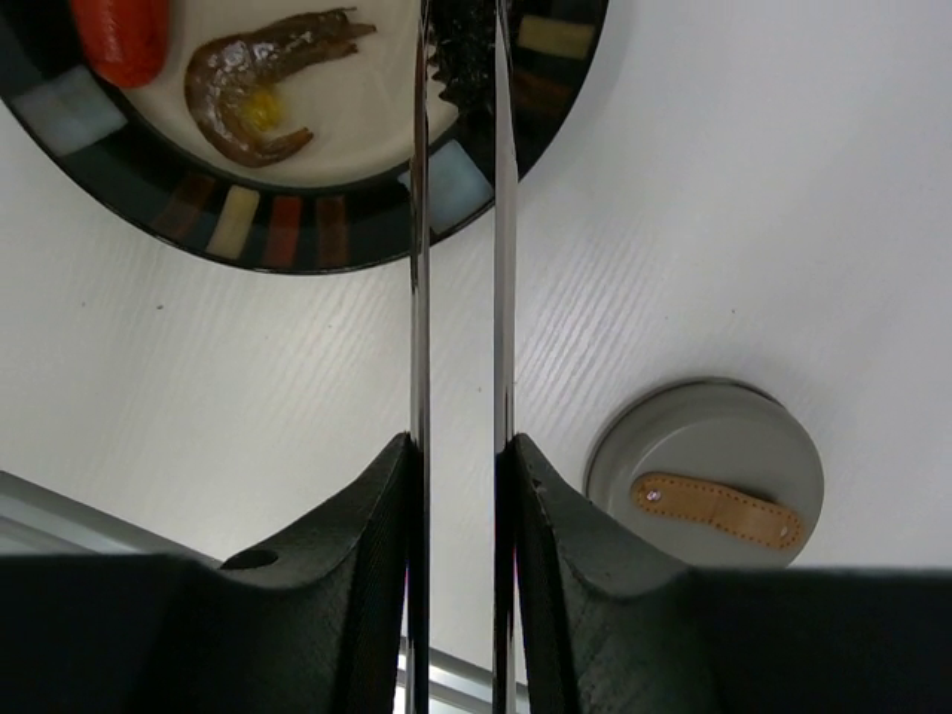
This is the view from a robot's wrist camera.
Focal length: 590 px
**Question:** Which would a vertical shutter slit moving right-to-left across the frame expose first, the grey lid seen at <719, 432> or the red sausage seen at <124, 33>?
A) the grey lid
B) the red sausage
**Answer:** A

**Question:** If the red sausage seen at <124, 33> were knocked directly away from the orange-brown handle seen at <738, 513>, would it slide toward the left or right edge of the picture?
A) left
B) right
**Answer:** A

